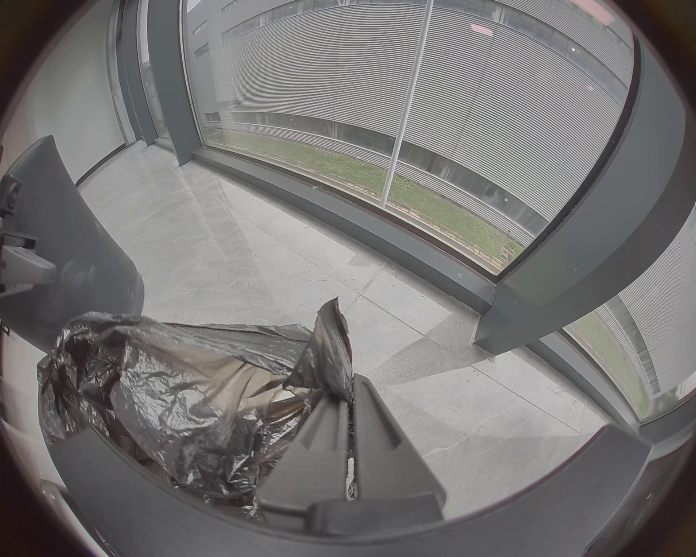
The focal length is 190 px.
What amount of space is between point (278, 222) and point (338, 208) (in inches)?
6.65

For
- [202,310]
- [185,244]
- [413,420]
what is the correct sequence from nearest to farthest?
[413,420] → [202,310] → [185,244]

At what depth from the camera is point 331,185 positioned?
50.7 centimetres

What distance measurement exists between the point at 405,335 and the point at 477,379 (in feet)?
0.598

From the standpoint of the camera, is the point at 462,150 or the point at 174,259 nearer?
the point at 462,150

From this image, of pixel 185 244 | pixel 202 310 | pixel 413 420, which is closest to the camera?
pixel 413 420

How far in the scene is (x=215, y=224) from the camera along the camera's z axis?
47.2 centimetres

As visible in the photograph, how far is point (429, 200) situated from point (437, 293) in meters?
0.211

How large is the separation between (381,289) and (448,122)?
355 mm

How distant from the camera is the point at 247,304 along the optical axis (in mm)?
356

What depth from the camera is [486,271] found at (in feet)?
1.278

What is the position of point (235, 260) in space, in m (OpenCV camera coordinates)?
(-0.269, -0.046, 0.411)

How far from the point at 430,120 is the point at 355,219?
271 mm

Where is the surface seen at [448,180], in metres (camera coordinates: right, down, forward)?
(0.203, -0.199, 0.327)

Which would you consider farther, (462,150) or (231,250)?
(231,250)

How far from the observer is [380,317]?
367mm

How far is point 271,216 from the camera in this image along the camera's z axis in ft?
1.649

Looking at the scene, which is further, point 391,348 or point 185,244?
point 185,244

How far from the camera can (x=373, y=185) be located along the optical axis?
1.431 ft

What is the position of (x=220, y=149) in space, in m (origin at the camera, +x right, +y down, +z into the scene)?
(-0.605, -0.616, 0.676)

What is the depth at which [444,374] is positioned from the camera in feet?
1.023

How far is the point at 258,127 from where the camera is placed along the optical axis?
1.597 ft

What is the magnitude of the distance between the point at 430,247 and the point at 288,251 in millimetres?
340
